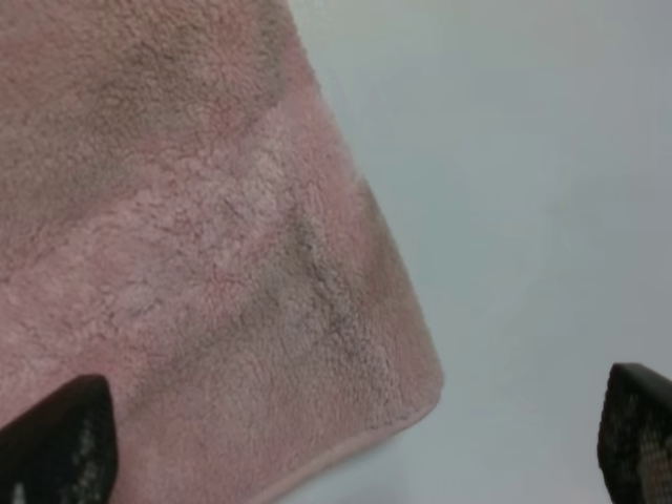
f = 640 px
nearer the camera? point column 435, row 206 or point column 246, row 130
point column 246, row 130
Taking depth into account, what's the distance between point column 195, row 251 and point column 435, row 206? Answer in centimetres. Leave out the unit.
10.4
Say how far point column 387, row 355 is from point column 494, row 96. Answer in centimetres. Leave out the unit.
11.9
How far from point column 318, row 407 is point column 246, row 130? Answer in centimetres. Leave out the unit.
8.9
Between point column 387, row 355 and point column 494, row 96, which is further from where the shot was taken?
point column 494, row 96
